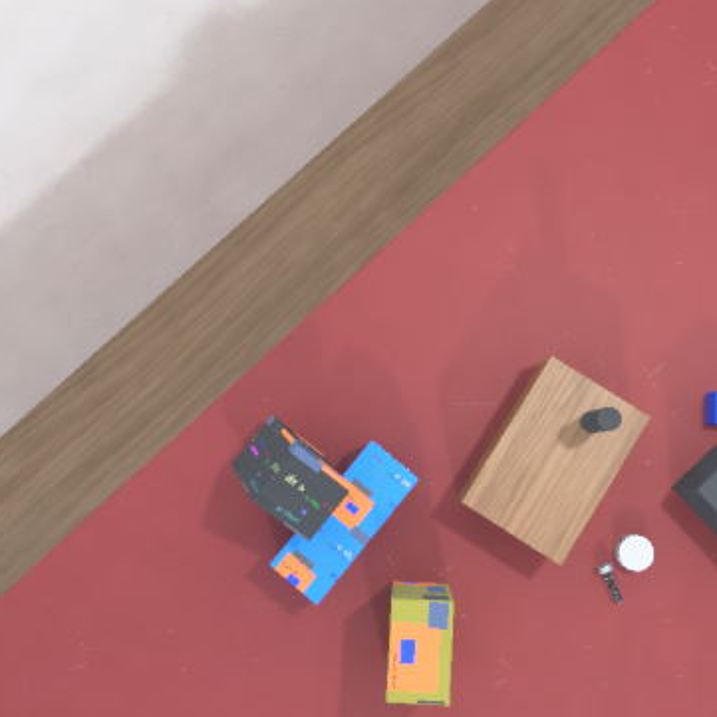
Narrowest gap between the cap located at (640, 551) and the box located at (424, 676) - 123mm
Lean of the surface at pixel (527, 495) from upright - 90 deg
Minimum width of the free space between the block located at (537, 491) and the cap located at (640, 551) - 36mm
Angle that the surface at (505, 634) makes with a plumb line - 90 deg
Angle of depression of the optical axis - 83 deg
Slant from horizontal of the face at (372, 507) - 0 deg
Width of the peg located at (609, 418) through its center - 15mm
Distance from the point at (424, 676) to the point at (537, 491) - 139mm
